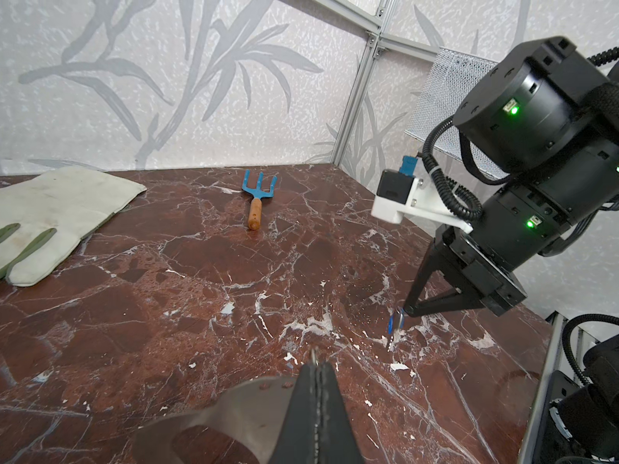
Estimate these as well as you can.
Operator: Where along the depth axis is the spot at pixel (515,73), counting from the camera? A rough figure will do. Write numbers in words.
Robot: Seventeen centimetres
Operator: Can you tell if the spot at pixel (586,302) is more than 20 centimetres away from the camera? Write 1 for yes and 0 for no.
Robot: 1
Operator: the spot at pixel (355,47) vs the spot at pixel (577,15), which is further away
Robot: The spot at pixel (355,47)
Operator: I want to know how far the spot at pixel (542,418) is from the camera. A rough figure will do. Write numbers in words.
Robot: Thirty-five centimetres
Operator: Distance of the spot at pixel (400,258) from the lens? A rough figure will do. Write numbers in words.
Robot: Fifty-seven centimetres
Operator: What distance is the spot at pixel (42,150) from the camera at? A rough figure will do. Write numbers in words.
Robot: Forty-seven centimetres
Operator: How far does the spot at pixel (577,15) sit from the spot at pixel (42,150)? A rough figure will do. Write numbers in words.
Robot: One hundred one centimetres
